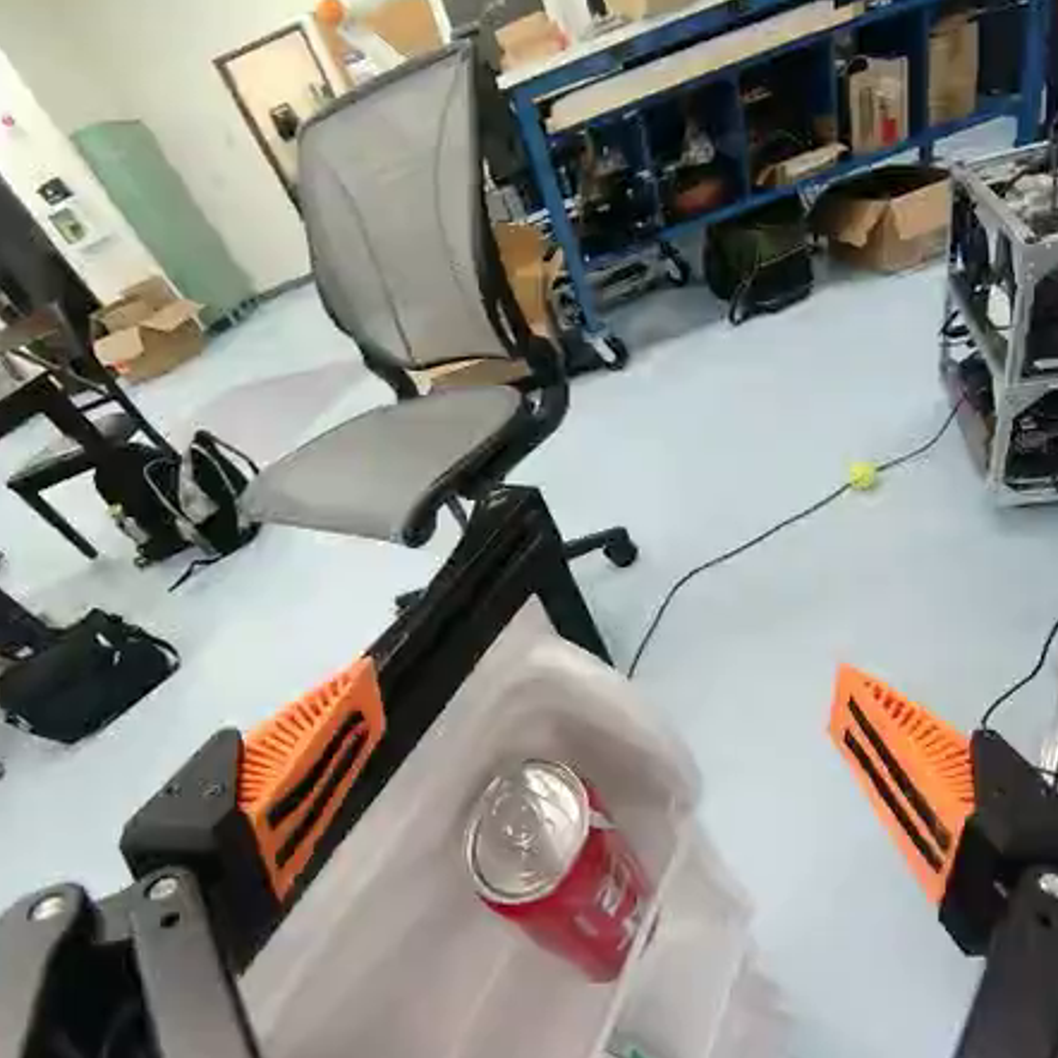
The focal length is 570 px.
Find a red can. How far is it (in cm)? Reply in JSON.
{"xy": [551, 865], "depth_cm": 20.9}
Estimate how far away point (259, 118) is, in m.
5.260
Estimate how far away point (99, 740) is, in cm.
159.0
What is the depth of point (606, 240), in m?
2.250
